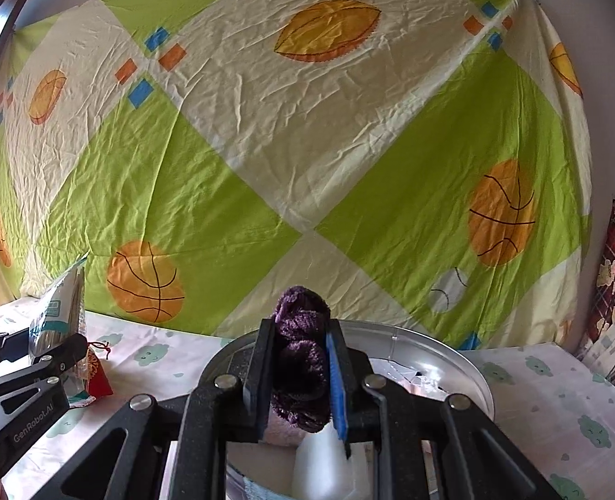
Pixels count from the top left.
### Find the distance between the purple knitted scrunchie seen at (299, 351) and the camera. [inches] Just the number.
4.0

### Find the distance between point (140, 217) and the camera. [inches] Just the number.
13.8

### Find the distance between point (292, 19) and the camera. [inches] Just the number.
11.7

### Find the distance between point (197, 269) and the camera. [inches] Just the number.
14.8

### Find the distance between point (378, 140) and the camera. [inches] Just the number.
12.9

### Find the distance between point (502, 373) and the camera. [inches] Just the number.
12.1

